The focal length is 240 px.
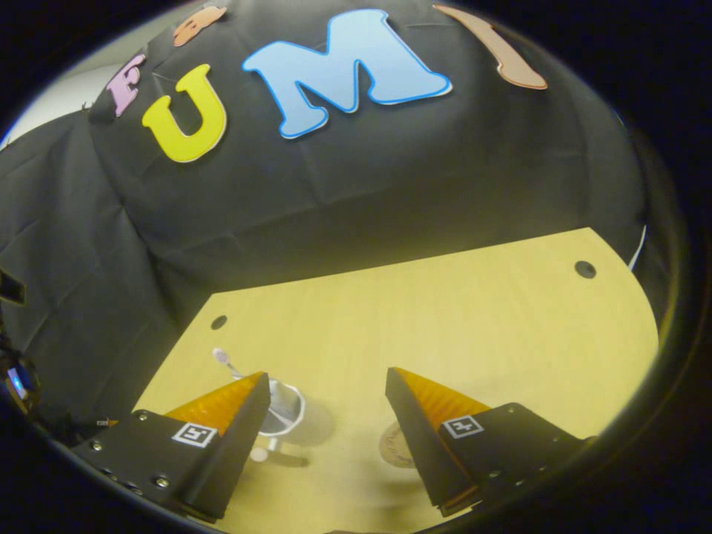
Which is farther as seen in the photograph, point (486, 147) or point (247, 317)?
point (247, 317)

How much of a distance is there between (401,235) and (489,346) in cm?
31.8

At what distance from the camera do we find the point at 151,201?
1.824ft

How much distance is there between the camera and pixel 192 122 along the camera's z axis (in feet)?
1.34

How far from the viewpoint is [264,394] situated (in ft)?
0.39

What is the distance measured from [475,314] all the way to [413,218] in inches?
9.88

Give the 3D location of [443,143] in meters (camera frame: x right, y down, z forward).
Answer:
(0.171, -0.258, 0.370)

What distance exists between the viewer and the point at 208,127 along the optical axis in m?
0.42

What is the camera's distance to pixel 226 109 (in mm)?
387

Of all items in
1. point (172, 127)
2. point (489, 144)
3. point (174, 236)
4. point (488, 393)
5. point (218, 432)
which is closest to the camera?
point (218, 432)

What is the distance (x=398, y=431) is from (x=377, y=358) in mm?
139

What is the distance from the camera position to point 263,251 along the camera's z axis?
61.9 cm

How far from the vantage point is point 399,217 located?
1.602ft

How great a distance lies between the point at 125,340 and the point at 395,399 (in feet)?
3.87

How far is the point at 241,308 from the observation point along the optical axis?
0.59 meters

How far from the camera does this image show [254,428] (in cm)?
9.0

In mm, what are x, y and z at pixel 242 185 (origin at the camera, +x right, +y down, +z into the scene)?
(-274, -234, 514)

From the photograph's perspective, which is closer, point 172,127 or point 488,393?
point 488,393

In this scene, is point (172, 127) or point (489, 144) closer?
point (489, 144)

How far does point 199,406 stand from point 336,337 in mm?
338

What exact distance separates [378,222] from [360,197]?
0.07 m

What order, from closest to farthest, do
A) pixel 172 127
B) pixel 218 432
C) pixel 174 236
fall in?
pixel 218 432 → pixel 172 127 → pixel 174 236

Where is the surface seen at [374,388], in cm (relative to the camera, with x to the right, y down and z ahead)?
(3.1, 19.1, 29.5)
